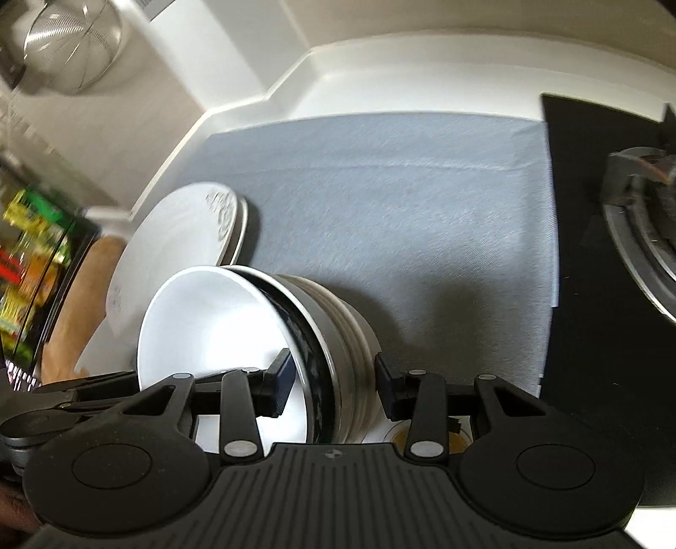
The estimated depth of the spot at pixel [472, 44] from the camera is 315 millimetres.
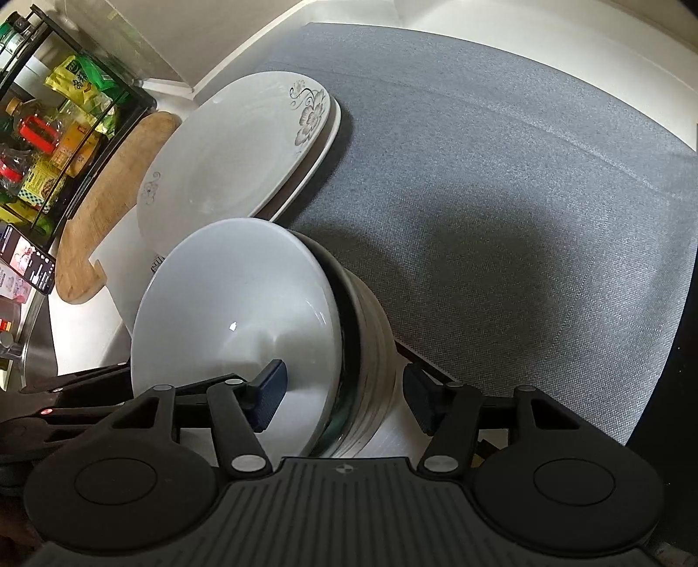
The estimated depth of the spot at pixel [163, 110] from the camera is 440 millimetres.
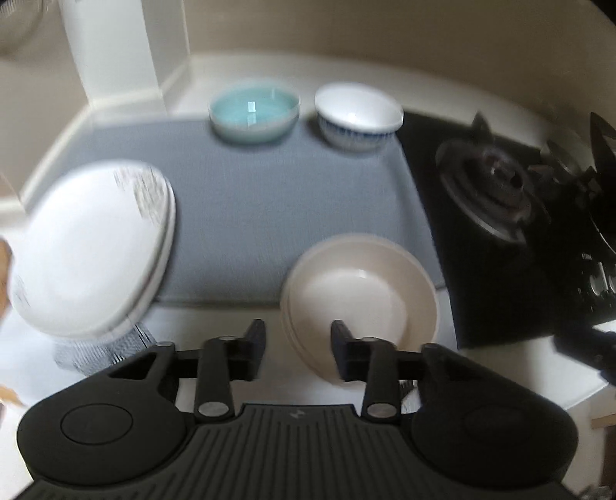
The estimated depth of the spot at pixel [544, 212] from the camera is 254 millimetres.
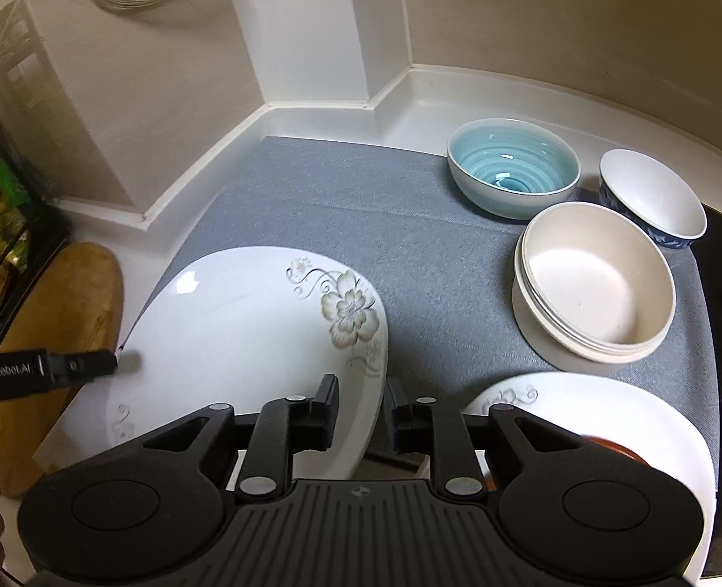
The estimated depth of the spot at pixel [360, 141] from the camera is 387 millimetres.
